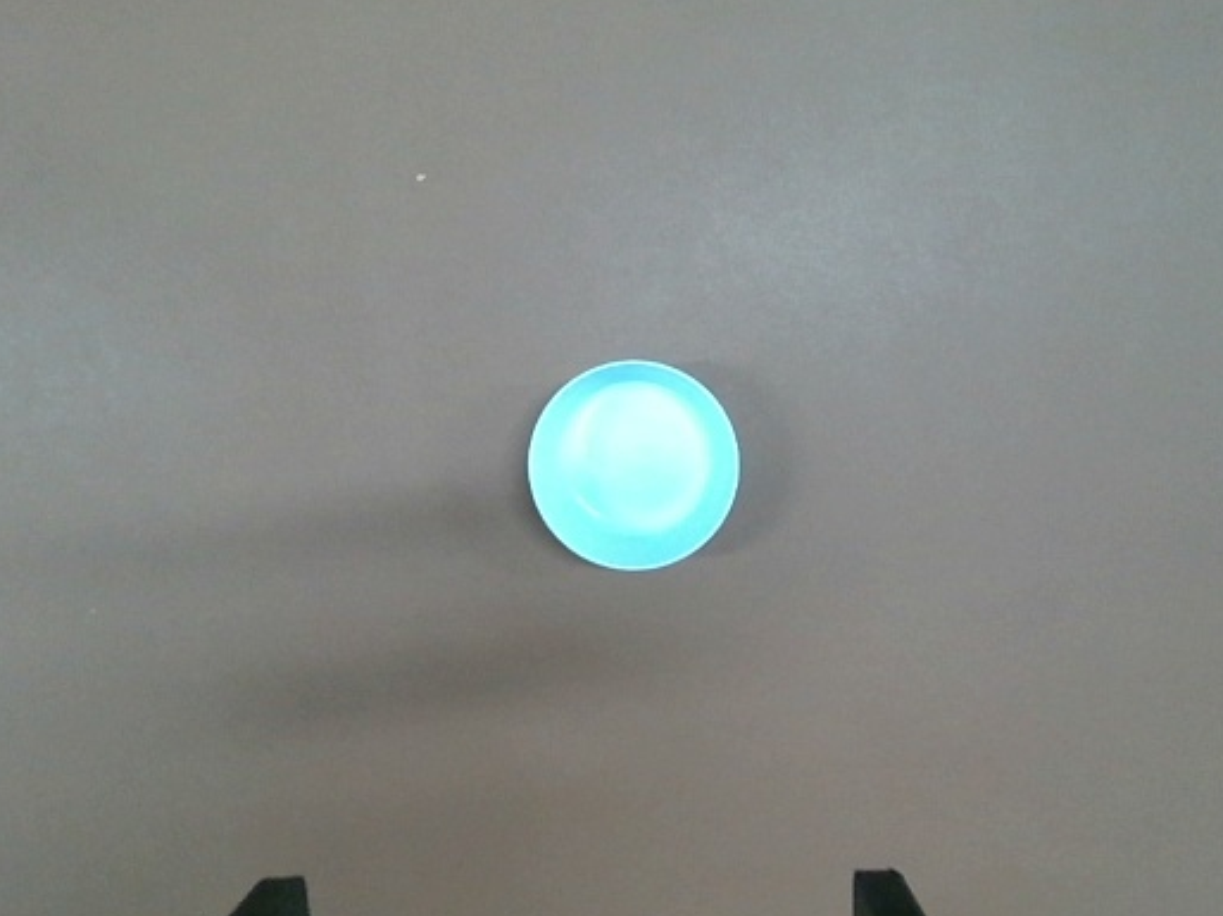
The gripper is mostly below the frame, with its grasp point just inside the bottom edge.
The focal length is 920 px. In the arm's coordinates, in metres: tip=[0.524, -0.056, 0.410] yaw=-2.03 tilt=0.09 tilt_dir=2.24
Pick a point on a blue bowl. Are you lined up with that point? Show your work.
Blue bowl: pixel (634, 443)
Spot straight below the gripper: (645, 516)
Offset right in the picture: about -0.007 m
Offset up in the picture: about 0.046 m
Picture right, in the arm's axes = (cos(yaw), sin(yaw)) = (cos(-2.03), sin(-2.03)) = (-0.443, -0.896)
Picture up, in the arm's axes = (-sin(yaw), cos(yaw)) = (0.896, -0.443)
Move = offset right * picture right + offset up * picture up = -0.007 * (-0.443, -0.896) + 0.046 * (0.896, -0.443) = (0.044, -0.014) m
Goal = tip + move = (0.524, -0.056) + (0.044, -0.014) = (0.568, -0.070) m
Length of the move = sqrt(0.044^2 + (-0.014)^2) = 0.046 m
Lined up (within 0.02 m)? 0.046 >= 0.02, so no
